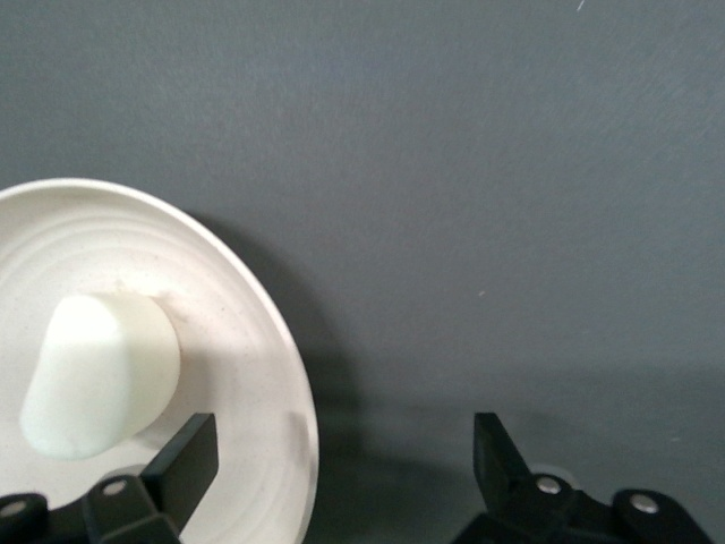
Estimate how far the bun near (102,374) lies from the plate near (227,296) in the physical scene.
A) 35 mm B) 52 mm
B
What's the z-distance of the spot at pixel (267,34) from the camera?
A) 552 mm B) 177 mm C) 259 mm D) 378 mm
B
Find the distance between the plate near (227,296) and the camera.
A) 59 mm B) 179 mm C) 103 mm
B
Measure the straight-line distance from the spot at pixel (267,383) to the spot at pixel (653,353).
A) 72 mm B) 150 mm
B
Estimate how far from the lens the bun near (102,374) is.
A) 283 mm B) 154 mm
B
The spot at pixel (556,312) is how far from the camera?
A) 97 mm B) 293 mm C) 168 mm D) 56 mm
C
